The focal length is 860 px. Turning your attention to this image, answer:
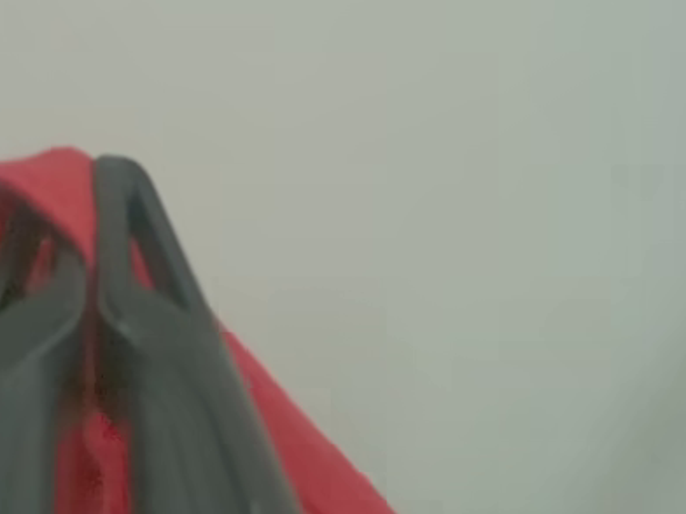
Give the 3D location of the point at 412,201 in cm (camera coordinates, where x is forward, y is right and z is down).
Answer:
(53.9, 3.8, -3.3)

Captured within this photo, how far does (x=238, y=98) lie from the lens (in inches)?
17.24

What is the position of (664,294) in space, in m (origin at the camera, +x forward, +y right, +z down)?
(0.710, 0.217, 0.023)

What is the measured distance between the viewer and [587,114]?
60.2cm

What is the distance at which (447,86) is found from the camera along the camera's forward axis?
523 millimetres

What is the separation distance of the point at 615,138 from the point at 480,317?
145 mm

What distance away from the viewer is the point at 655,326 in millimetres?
716

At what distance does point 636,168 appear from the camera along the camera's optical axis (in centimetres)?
64.7

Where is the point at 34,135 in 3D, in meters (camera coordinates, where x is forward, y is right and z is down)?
(0.337, -0.125, -0.050)

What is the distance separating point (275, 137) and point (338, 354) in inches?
6.02

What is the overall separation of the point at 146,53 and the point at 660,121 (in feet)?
1.267

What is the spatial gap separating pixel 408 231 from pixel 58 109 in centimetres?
25.5

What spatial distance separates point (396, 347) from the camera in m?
0.573

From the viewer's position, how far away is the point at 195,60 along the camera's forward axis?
41.1cm

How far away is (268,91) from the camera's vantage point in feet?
1.472

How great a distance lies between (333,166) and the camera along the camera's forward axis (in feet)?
1.624
